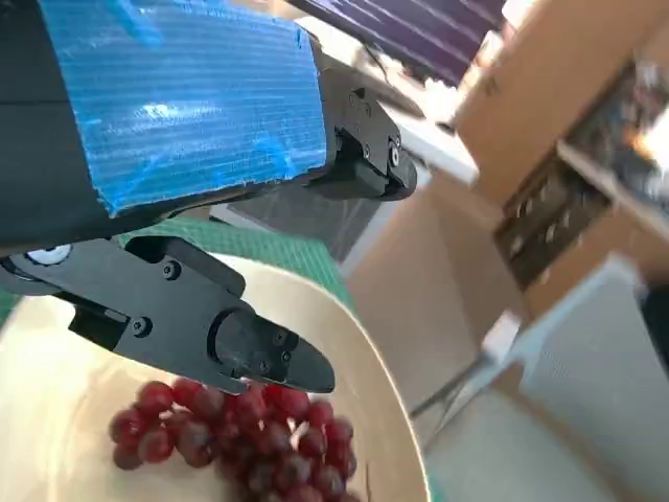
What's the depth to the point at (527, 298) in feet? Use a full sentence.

Looking through the camera, the point at (527, 298) is about 7.4 ft away.

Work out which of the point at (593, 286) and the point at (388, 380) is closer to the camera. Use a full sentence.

Of the point at (593, 286) and the point at (388, 380), the camera is closer to the point at (388, 380).

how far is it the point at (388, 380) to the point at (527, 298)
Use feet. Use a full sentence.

The point at (527, 298) lies at a distance from the point at (388, 380) of about 7.3 ft.

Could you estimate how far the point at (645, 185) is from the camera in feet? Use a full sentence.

The point at (645, 185) lies at roughly 7.4 ft from the camera.

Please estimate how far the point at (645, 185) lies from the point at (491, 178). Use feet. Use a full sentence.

From the point at (645, 185) to the point at (491, 178) it is 3.6 ft.

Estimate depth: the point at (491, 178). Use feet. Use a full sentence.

The distance between the camera and the point at (491, 178) comes out to 10.6 ft.

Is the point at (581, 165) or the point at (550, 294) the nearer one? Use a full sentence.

Between the point at (581, 165) and the point at (550, 294), the one more in the foreground is the point at (550, 294).

